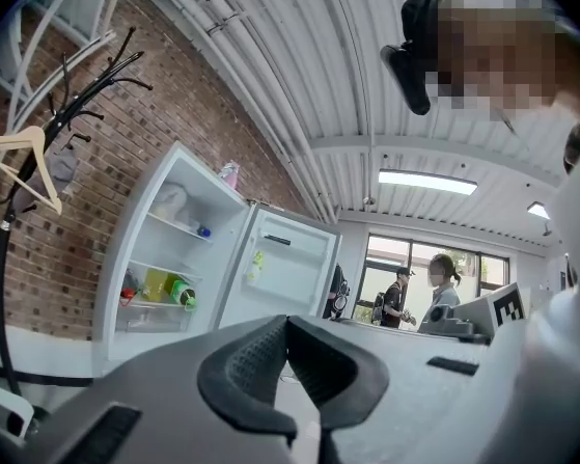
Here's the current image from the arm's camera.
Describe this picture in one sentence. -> A wide-angle view from a gripper shows an open white fridge with a few items inside against a brick wall, with a coat rack on the left and people near windows in the background.
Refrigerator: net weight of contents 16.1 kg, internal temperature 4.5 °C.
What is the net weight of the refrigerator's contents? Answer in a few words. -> 16.1 kg
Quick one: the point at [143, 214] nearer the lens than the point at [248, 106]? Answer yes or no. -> yes
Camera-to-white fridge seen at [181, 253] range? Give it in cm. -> The depth of the white fridge seen at [181, 253] is 89.3 centimetres.
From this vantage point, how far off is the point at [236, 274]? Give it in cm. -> The image puts the point at [236, 274] at a depth of 68.3 centimetres.
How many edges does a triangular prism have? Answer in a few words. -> Nine edges
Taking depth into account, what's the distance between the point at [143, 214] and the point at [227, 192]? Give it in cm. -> The direct distance between the point at [143, 214] and the point at [227, 192] works out to 37.0 centimetres.
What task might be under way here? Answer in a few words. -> Probably getting something from the fridge or putting something in
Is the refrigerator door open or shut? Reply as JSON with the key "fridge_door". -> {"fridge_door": "open"}
